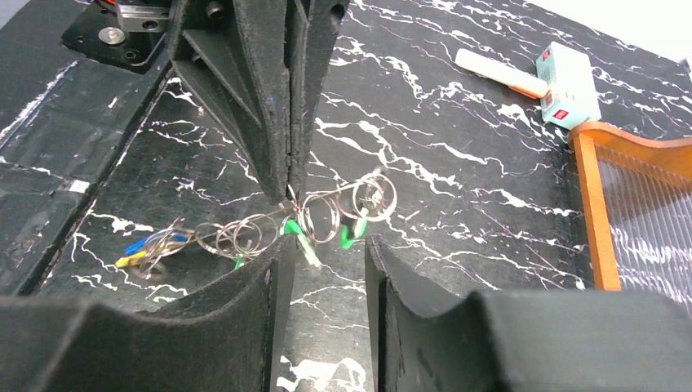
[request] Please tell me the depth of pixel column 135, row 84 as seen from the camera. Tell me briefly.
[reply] 30.1 centimeters.
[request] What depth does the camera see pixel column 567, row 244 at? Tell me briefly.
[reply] Approximately 34.7 centimeters.
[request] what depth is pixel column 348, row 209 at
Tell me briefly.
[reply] 30.0 centimeters.
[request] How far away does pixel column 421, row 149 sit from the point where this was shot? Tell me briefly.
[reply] 35.1 centimeters or so.
